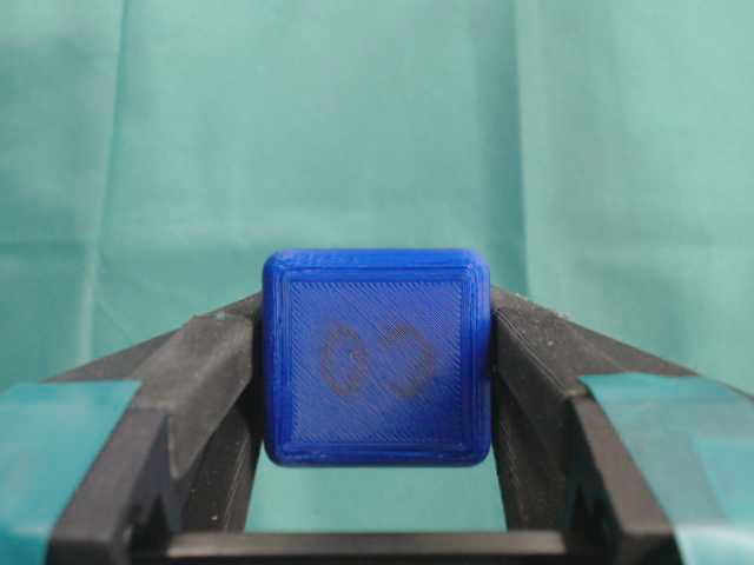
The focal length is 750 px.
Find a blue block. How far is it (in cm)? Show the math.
Pixel: (378, 332)
Edge pixels: (264, 357), (485, 357)
Size in the image = 485 - 264 = 221 px
Actual size ~ 4.1 cm
Depth = focal length * actual size / size in the image = 750 * 4.1 / 221 = 13.9 cm
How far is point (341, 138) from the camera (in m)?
0.438
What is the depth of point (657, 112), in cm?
44.4
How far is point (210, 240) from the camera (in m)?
0.423
